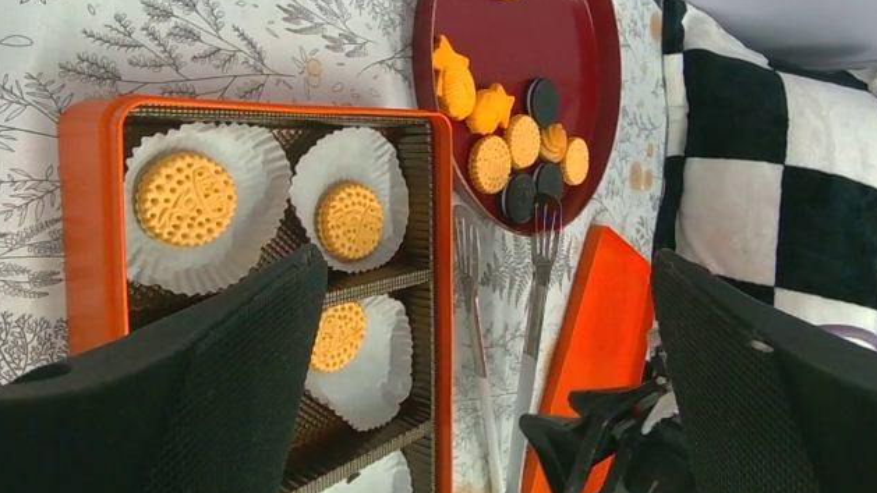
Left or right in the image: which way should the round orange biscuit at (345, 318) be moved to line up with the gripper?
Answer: Right
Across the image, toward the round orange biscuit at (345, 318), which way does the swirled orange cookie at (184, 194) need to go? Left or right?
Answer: Right
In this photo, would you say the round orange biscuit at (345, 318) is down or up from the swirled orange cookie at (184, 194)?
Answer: Down
